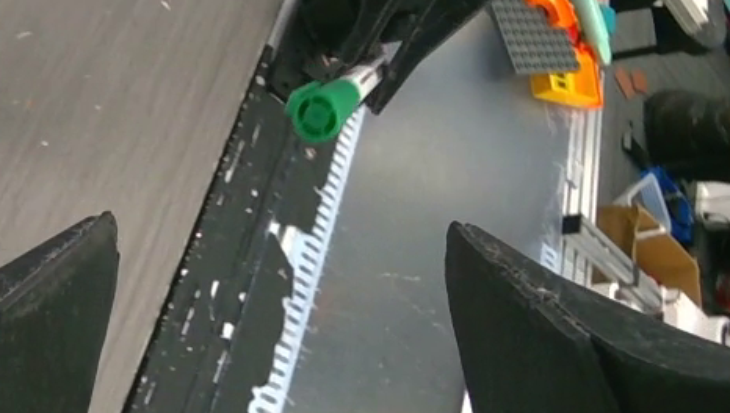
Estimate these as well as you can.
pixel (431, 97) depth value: 771 mm.
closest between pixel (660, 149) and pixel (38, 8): Pixel (38, 8).
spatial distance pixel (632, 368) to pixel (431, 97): 714 mm.
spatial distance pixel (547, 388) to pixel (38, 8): 460 mm.
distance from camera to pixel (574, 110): 1030 mm.
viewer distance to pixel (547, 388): 95 mm.
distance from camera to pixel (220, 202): 535 mm.
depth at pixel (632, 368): 73 mm.
